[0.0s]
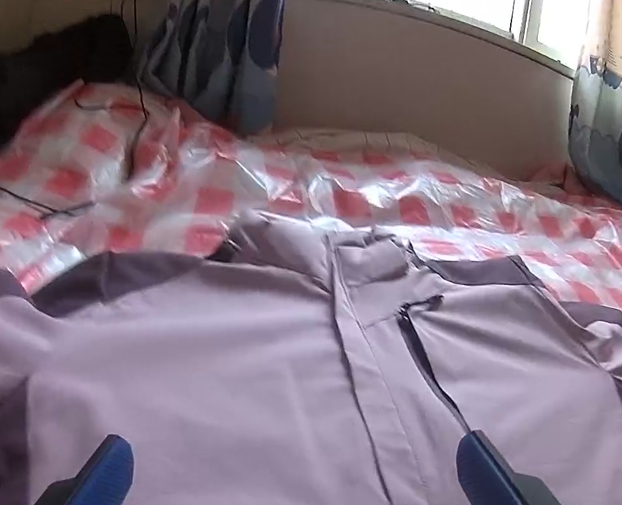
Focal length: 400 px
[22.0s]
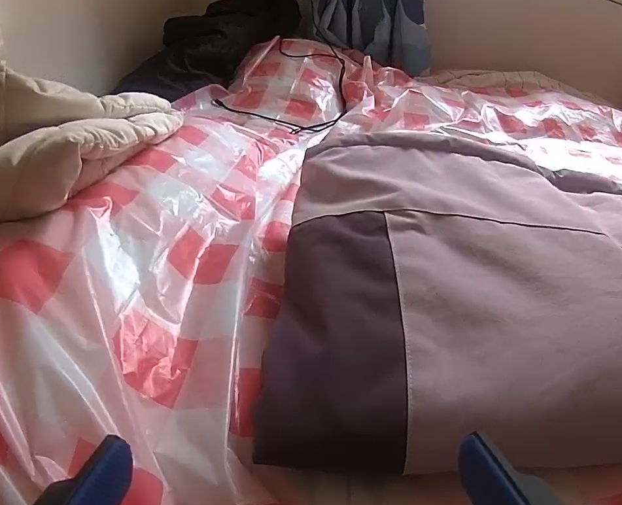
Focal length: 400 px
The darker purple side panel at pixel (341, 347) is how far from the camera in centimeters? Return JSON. {"answer_cm": 22.1}
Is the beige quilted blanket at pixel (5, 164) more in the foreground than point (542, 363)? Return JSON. {"answer": false}
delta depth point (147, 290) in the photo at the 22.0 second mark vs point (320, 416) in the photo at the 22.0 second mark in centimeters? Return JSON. {"answer_cm": 8.8}
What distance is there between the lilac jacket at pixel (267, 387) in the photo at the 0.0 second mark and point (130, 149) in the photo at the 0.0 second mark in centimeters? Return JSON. {"answer_cm": 54.1}
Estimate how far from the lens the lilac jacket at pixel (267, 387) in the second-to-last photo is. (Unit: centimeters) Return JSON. {"answer_cm": 25.9}
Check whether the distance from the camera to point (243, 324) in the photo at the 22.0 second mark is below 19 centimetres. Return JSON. {"answer": false}
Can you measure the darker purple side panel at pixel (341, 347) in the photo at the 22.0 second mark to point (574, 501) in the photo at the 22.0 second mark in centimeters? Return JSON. {"answer_cm": 17.1}
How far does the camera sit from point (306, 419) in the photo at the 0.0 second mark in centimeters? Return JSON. {"answer_cm": 22.8}
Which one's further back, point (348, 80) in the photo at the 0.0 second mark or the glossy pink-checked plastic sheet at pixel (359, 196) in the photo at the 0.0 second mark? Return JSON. {"answer": "point (348, 80) in the photo at the 0.0 second mark"}
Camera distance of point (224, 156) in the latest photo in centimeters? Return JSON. {"answer_cm": 52.0}
